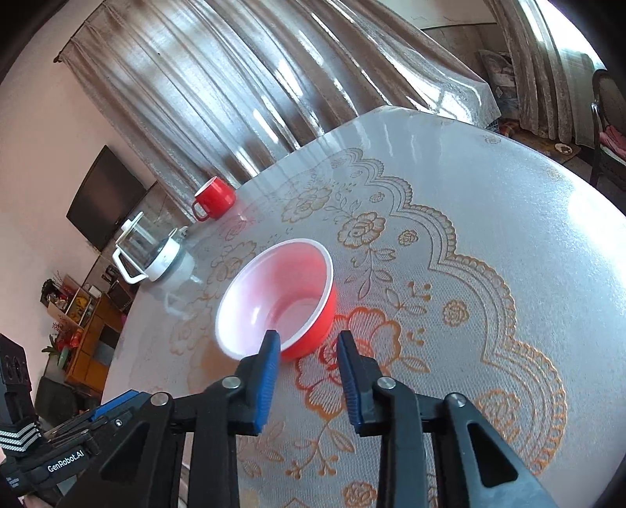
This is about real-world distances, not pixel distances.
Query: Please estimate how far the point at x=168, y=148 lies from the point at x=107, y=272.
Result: approximately 1.623 meters
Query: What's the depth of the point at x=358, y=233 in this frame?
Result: approximately 0.259 meters
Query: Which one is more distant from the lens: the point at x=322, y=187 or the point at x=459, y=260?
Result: the point at x=322, y=187
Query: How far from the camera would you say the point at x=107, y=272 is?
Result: approximately 1.989 meters
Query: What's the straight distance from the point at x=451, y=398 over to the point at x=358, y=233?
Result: approximately 0.214 meters
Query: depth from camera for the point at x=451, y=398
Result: approximately 0.064 meters
